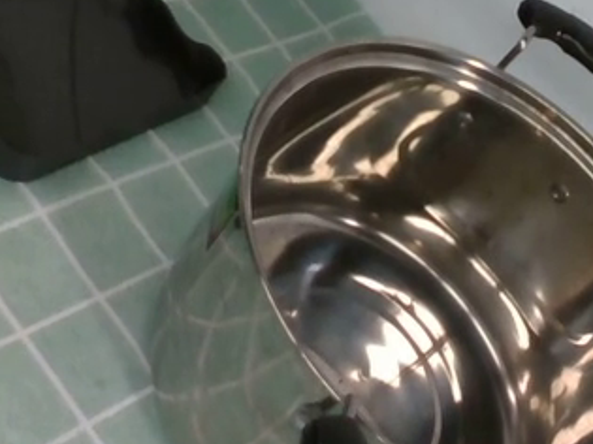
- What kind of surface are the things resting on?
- Green tiles with pale grout lines
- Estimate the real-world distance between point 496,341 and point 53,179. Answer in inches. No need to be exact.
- Around 9 inches, point to point.
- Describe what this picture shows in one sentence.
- A shiny, empty metal pot with dark handles stands on a tiled surface, with a dark object near the upper left corner.
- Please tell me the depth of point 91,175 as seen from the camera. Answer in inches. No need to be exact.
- Point 91,175 sits about 22 inches away.
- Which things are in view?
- A metal pot and a dark object
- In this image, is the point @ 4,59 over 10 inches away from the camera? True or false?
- True.
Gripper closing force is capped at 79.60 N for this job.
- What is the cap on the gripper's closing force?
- 79.60 N
